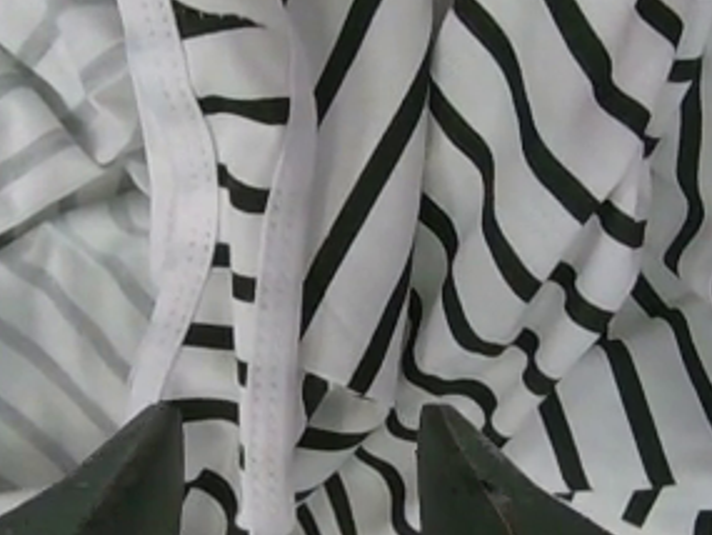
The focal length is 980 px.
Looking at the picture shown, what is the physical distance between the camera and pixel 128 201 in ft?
0.87

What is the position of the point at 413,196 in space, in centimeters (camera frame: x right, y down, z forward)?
(1.2, -1.5, 20.5)

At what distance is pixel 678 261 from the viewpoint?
0.23m

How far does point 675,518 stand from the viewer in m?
0.25

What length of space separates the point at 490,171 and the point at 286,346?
55 mm

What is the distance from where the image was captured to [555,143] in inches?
7.21

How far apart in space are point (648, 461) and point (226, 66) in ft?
0.43

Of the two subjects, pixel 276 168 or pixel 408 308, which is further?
pixel 408 308

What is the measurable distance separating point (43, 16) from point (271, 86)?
7.7 centimetres

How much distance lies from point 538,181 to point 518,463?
0.08 metres

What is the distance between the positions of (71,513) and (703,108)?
167mm

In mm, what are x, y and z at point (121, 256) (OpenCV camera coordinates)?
(-66, -3, 274)

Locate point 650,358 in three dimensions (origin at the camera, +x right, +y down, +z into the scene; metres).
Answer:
(0.069, 0.021, 0.231)

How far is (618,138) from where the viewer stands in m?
0.18

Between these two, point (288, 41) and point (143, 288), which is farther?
point (143, 288)

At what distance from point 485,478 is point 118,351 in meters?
0.19

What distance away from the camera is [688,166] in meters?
0.22

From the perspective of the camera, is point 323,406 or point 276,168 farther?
point 323,406

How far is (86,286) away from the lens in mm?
279

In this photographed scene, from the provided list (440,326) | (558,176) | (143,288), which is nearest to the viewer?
(558,176)

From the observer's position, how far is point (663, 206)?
0.23 metres

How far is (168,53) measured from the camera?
18.2 centimetres

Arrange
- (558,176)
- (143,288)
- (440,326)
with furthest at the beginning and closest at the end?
(143,288) → (440,326) → (558,176)
